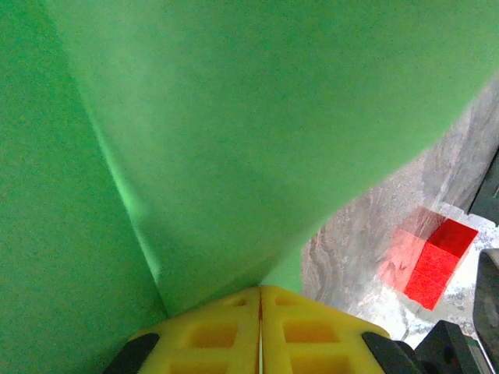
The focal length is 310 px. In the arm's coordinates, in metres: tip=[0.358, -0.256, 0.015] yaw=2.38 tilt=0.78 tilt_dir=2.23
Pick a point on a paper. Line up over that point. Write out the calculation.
Paper: pixel (234, 125)
Going straight down, the gripper lands at: (252, 297)
Gap right in the image ≈ -0.006 m
Gap up in the image ≈ 0.058 m
Image right, in the arm's axes = (cos(yaw), sin(yaw)) = (cos(2.38), sin(2.38)) = (-0.724, 0.690)
Image up, in the arm's axes = (-sin(yaw), cos(yaw)) = (-0.690, -0.724)
Move = gap right * image right + gap up * image up = -0.006 * (-0.724, 0.690) + 0.058 * (-0.690, -0.724) = (-0.036, -0.046) m
Target = tip + move = (0.358, -0.256) + (-0.036, -0.046) = (0.322, -0.302) m
Distance to move = sqrt((-0.036)^2 + (-0.046)^2) = 0.058 m
Already lined up (within 0.02 m)? 0.058 >= 0.02, so no
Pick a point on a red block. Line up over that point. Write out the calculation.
Red block: pixel (437, 261)
Going straight down, the gripper lands at: (252, 297)
Gap right in the image ≈ 0.239 m
Gap up in the image ≈ -0.145 m, after correcting for the viewing angle (in raw pixels, the point is above the landing spot)
Image right, in the arm's axes = (cos(yaw), sin(yaw)) = (cos(2.38), sin(2.38)) = (-0.724, 0.690)
Image up, in the arm's axes = (-sin(yaw), cos(yaw)) = (-0.690, -0.724)
Move = gap right * image right + gap up * image up = 0.239 * (-0.724, 0.690) + (-0.145) * (-0.690, -0.724) = (-0.073, 0.270) m
Target = tip + move = (0.358, -0.256) + (-0.073, 0.270) = (0.285, 0.014) m
Distance to move = sqrt((-0.073)^2 + 0.270^2) = 0.280 m
Already lined up (within 0.02 m)? 0.280 >= 0.02, so no
